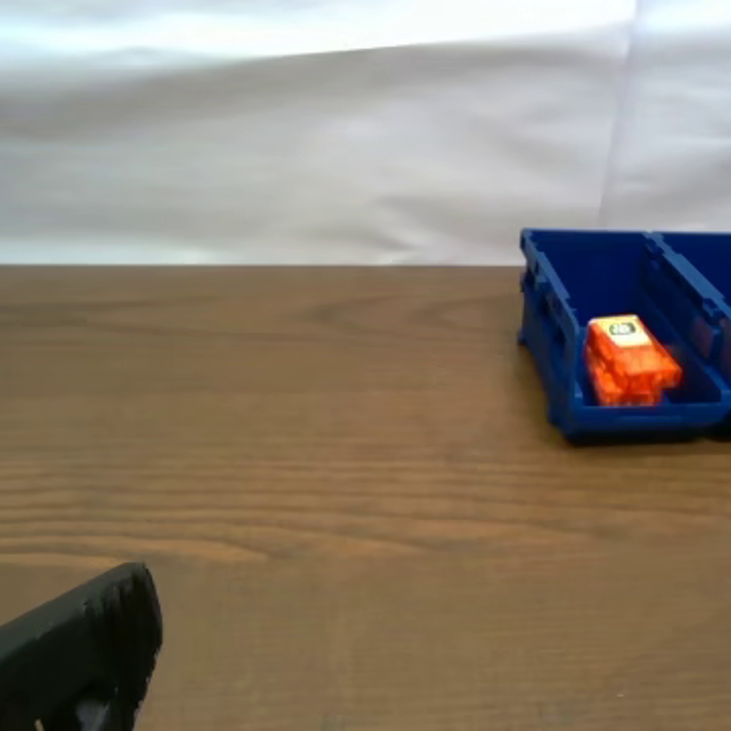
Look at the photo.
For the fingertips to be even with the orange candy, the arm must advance 291 mm.
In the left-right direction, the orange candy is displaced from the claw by 83 mm to the right.
